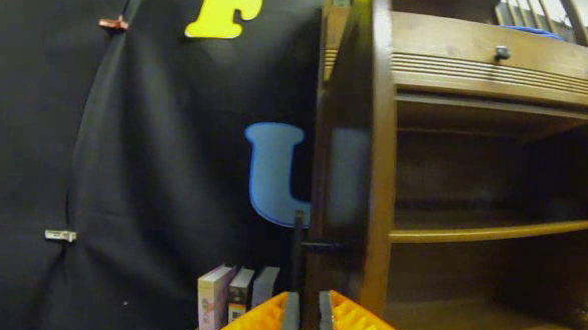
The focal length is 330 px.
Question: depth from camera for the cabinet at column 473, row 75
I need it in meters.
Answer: 0.423 meters

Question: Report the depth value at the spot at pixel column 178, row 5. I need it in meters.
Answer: 0.906 meters

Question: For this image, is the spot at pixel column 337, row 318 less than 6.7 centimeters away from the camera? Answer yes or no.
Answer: no

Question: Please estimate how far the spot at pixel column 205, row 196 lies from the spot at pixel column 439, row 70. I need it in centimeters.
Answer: 66.2 centimeters

